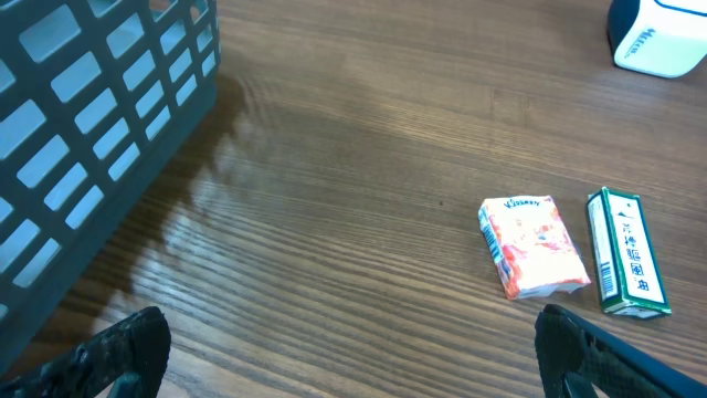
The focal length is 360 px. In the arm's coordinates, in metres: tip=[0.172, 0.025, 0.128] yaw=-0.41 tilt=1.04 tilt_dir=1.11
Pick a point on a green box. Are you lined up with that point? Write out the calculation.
Green box: pixel (632, 289)
Going straight down, the gripper lands at: (328, 385)
Error right in the picture ≈ 0.200 m
Error up in the picture ≈ 0.057 m
Picture right, in the arm's axes = (cos(yaw), sin(yaw)) = (cos(-0.41), sin(-0.41)) = (0.917, -0.399)
Picture up, in the arm's axes = (-sin(yaw), cos(yaw)) = (0.399, 0.917)
Move = error right × picture right + error up × picture up = 0.200 × (0.917, -0.399) + 0.057 × (0.399, 0.917) = (0.206, -0.028) m
New position = tip + move = (0.172, 0.025) + (0.206, -0.028) = (0.378, -0.003) m
Length of the move = √(0.206² + (-0.028)²) = 0.208 m
Lined up (within 0.02 m)? 0.208 ≥ 0.02, so no
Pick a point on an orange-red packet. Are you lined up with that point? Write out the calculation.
Orange-red packet: pixel (534, 252)
Going straight down, the gripper lands at: (328, 385)
Error right in the picture ≈ 0.135 m
Error up in the picture ≈ 0.081 m
Picture right, in the arm's axes = (cos(yaw), sin(yaw)) = (cos(-0.41), sin(-0.41)) = (0.917, -0.399)
Picture up, in the arm's axes = (-sin(yaw), cos(yaw)) = (0.399, 0.917)
Move = error right × picture right + error up × picture up = 0.135 × (0.917, -0.399) + 0.081 × (0.399, 0.917) = (0.156, 0.020) m
New position = tip + move = (0.172, 0.025) + (0.156, 0.020) = (0.328, 0.045) m
Length of the move = √(0.156² + 0.020²) = 0.157 m
Lined up (within 0.02 m)? 0.157 ≥ 0.02, so no
